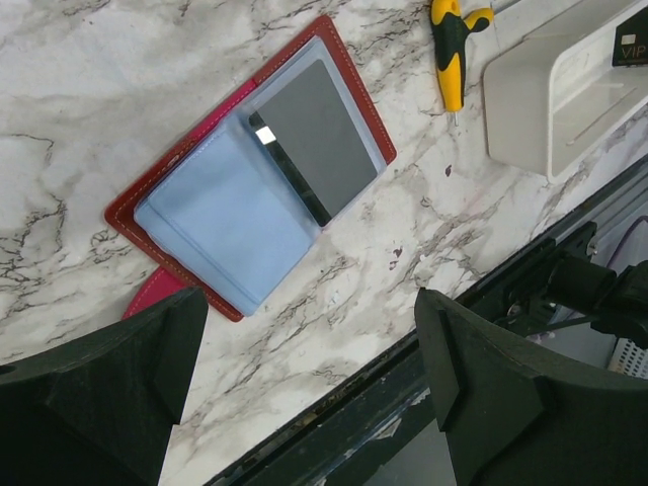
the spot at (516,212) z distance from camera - 0.416 m
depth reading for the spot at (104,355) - 0.084 m
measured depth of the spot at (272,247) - 0.238 m
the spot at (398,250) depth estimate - 0.324 m
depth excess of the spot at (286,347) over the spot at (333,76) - 0.068 m
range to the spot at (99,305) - 0.202 m
